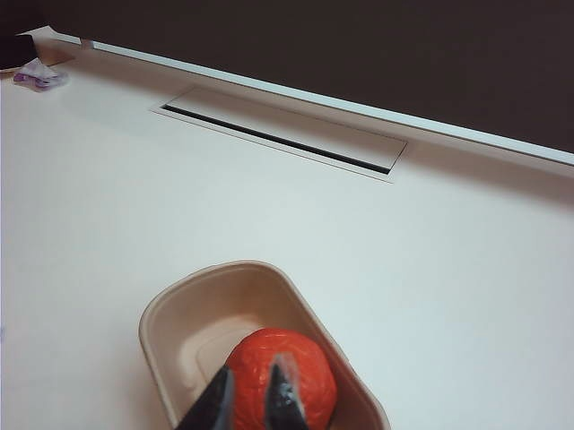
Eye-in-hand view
Identify the one closer to the camera: point (214, 107) or point (215, 157).

point (215, 157)

distance from point (456, 78) to point (215, 157)? [cm]

Roughly 32.6 cm.

please estimate depth for point (451, 86)
[cm]

Maybe 52.8 cm.

Give the depth of point (364, 116) relative to the camera. [cm]

It's roughly 64.0 cm from the lens.

Estimate how far from the lens point (456, 78) is. [cm]

Roughly 51.9 cm.

I'd like to know which is nearer the camera: point (39, 408) or point (410, 55).

Point (39, 408), it seems.

In three-dimensional space, how far apart are point (451, 86) and point (214, 107)? [cm]

Somewhere around 35.2 cm.

Point (410, 55) and point (39, 408): distance? [cm]

Around 53.2 cm, point to point.

